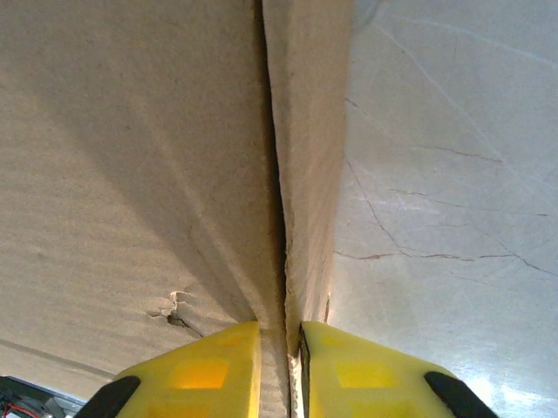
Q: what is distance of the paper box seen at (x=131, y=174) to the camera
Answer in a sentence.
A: The distance between the lens and the paper box seen at (x=131, y=174) is 5.2 inches.
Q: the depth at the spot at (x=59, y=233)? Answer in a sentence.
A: The range from the camera to the spot at (x=59, y=233) is 6.4 inches.
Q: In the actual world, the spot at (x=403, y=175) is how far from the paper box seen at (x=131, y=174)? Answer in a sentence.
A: The actual distance between the spot at (x=403, y=175) and the paper box seen at (x=131, y=174) is close to 3.9 inches.
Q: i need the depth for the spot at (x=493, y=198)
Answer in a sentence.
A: The distance from the camera to the spot at (x=493, y=198) is 4.2 inches.
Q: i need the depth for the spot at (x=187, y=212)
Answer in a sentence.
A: From the lens, the spot at (x=187, y=212) is about 5.2 inches away.
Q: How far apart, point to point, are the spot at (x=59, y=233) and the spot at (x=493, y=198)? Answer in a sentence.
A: The spot at (x=59, y=233) and the spot at (x=493, y=198) sit about 7.1 inches from each other.
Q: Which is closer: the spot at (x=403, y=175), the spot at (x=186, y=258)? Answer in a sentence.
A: When the spot at (x=403, y=175) and the spot at (x=186, y=258) are compared by distance to the camera, the closer is the spot at (x=403, y=175).
